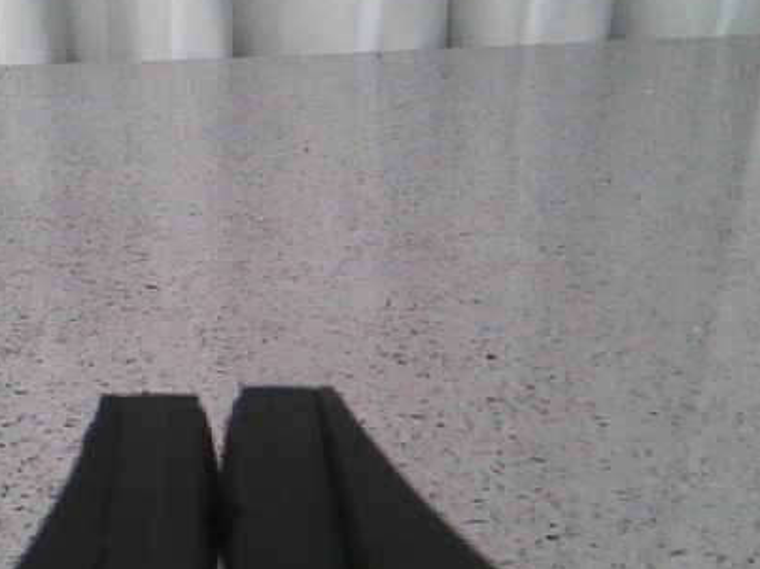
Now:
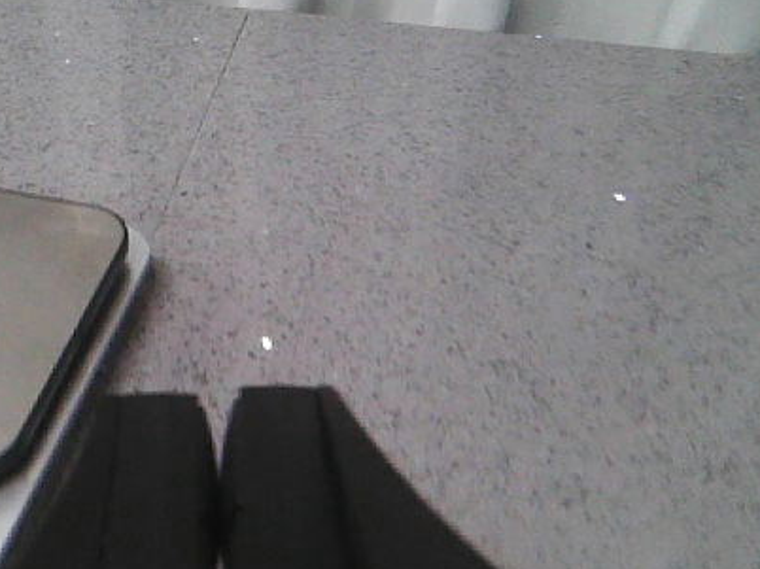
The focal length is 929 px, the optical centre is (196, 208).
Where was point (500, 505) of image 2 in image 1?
[237, 287]
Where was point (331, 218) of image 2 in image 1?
[84, 161]
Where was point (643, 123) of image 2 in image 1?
[347, 85]
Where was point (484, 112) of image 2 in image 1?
[217, 94]
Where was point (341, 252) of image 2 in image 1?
[93, 177]
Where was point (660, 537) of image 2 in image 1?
[373, 283]
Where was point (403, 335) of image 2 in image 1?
[150, 212]
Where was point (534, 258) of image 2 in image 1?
[261, 159]
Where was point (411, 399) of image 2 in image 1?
[157, 244]
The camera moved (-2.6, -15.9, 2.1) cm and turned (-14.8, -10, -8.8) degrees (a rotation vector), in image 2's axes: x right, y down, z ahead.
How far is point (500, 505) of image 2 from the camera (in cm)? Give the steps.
In image 1: (237, 287)
Lens distortion: small
Without the rotation = (237, 287) rotated by (14.8, 10, 8.8) degrees = (410, 63)
Disparity in y = 63 - 505 = -442 px
Pixels from centre = 63 - 208 = -145 px
Depth = (focal length * move down - pixels from centre * move ahead) / disparity = (929 * (-15.9) - (-145) * 2.1) / (-442) = (-14771.1 - (-304.5)) / (-442) = -14466.6 / (-442) = 32.7 cm
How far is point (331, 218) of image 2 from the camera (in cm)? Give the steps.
In image 1: (84, 161)
Lens distortion: small
Without the rotation = (84, 161) rotated by (14.8, 10, 8.8) degrees = (274, -92)
Disparity in y = -92 - 218 = -310 px
Pixels from centre = -92 - 208 = -300 px
Depth = (focal length * move down - pixels from centre * move ahead) / disparity = (929 * (-15.9) - (-300) * 2.1) / (-310) = (-14771.1 - (-630)) / (-310) = -14141.1 / (-310) = 45.6 cm
